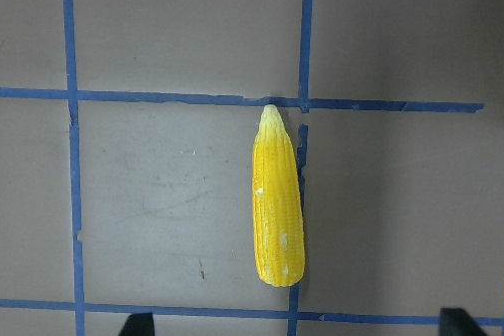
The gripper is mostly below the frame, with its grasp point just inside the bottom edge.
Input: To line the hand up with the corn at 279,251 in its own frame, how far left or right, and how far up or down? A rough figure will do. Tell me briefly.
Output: Move 0.01 m right and 0.07 m down.
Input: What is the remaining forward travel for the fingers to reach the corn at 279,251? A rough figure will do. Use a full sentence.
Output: The along-axis distance from the fingertips to the corn at 279,251 works out to 0.29 m.
